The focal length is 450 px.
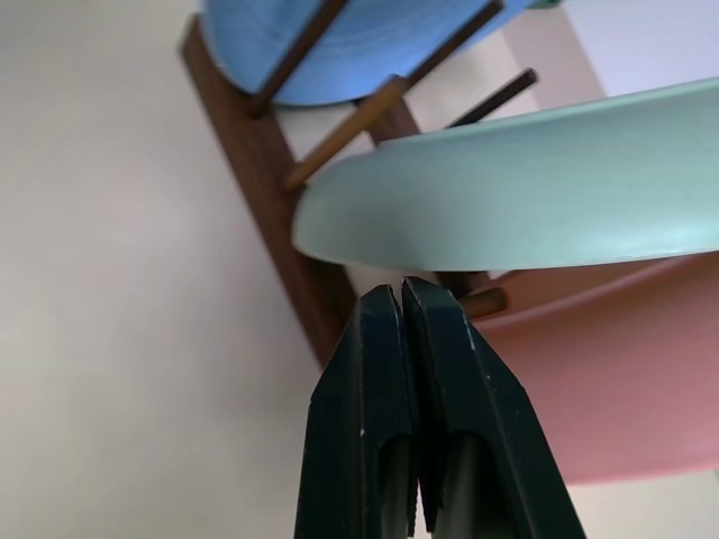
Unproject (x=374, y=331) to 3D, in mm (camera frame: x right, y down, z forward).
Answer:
(3, 10, 71)

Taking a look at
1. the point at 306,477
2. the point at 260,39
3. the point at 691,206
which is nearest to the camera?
the point at 306,477

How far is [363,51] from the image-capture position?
0.237m

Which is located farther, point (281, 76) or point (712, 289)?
point (281, 76)

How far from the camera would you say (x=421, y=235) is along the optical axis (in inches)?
3.75

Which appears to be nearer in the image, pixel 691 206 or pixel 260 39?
pixel 691 206

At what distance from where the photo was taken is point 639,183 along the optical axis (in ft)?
0.269

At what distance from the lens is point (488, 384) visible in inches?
2.49

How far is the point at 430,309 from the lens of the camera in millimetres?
74

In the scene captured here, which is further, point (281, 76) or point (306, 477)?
point (281, 76)

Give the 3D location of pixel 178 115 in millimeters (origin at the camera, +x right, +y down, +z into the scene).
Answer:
(-80, -70, 201)

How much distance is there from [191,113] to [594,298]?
0.605 feet

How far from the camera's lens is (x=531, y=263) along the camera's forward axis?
0.086m

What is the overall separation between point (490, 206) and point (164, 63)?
183 mm

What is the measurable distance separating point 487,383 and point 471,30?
6.96 inches

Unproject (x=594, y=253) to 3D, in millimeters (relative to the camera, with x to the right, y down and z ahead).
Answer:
(46, -3, 84)

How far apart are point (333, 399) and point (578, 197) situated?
0.060 m

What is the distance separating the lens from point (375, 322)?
7.3cm

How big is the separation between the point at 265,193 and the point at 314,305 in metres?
0.055

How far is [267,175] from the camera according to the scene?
0.203 metres

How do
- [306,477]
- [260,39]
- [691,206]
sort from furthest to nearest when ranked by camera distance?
1. [260,39]
2. [691,206]
3. [306,477]

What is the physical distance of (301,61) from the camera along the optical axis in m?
0.174
